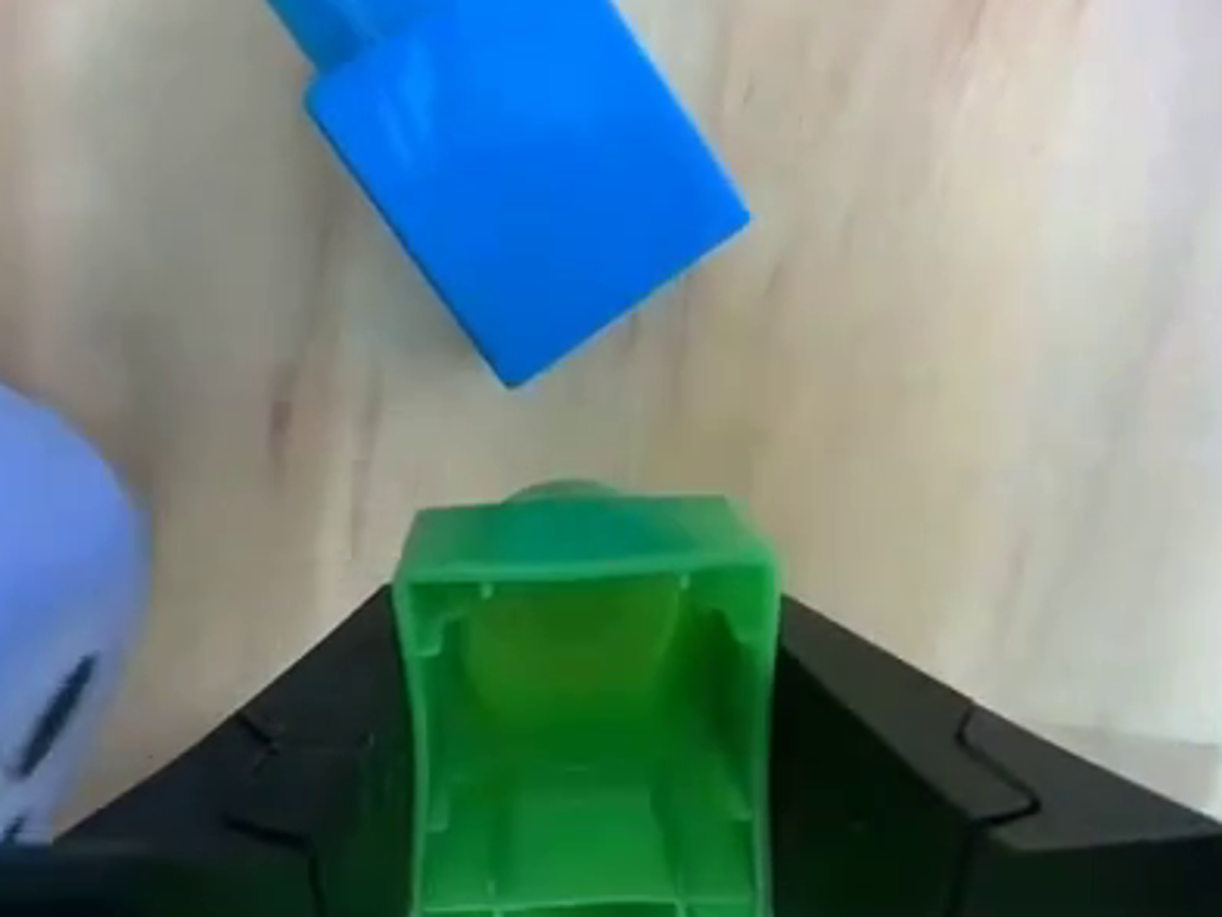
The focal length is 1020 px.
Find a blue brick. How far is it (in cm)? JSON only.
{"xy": [502, 132], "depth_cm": 10.3}
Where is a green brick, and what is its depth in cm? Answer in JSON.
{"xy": [586, 728], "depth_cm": 9.2}
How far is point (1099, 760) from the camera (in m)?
0.146
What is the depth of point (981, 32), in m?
0.128
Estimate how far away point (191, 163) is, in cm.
13.5
